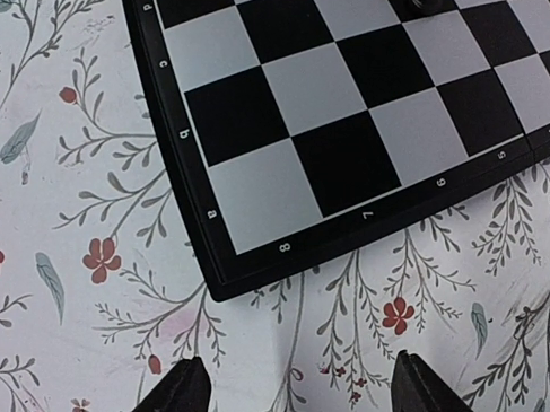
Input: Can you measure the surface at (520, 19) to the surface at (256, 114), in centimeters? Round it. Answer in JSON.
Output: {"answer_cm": 14}
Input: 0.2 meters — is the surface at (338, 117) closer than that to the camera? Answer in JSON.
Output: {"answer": true}
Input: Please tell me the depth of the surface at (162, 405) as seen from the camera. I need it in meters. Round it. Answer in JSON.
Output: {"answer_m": 0.07}
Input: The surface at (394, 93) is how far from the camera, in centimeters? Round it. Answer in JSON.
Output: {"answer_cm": 14}
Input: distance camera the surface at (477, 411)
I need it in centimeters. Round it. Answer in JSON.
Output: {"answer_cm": 14}
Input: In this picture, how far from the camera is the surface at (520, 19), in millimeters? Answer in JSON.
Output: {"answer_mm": 145}
